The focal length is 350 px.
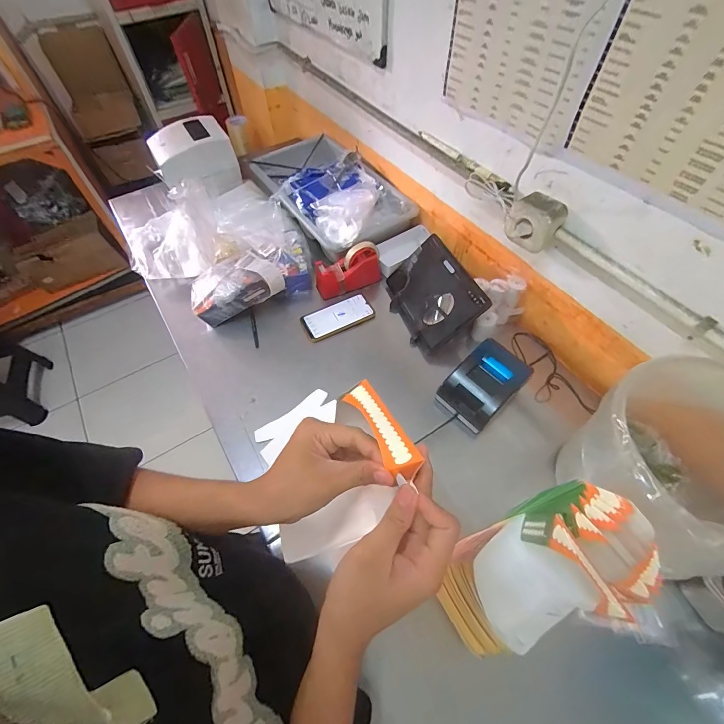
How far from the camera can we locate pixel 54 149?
139.3 cm

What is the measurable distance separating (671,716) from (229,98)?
251.2cm

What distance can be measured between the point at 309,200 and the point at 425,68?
1.310 feet

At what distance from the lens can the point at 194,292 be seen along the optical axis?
0.848 metres

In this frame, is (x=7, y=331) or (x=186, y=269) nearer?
(x=186, y=269)

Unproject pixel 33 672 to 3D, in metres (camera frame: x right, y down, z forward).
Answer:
(-0.145, 0.137, 0.157)

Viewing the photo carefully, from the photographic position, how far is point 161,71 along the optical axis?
1.651 meters

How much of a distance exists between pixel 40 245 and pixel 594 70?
227.8 cm

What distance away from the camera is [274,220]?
2.914ft

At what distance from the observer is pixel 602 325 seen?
67.0 centimetres

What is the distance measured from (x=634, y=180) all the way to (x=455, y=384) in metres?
0.410

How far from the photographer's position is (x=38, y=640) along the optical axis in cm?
16.2

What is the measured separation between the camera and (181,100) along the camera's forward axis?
1756mm

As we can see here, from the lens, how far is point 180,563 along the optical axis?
303 mm

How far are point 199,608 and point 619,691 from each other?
3.300 ft

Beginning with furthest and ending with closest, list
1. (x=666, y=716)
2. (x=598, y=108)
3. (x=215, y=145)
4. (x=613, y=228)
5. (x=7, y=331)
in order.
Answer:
(x=7, y=331), (x=215, y=145), (x=666, y=716), (x=613, y=228), (x=598, y=108)

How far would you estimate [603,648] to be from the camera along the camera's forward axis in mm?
845

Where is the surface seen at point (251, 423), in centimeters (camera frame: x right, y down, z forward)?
(-22.2, 12.4, 71.2)

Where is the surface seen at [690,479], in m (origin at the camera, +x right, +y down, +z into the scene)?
(0.527, 0.188, 0.568)

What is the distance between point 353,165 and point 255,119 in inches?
25.62

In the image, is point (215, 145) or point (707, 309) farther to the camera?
point (215, 145)

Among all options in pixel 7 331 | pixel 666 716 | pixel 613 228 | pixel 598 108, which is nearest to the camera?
pixel 598 108
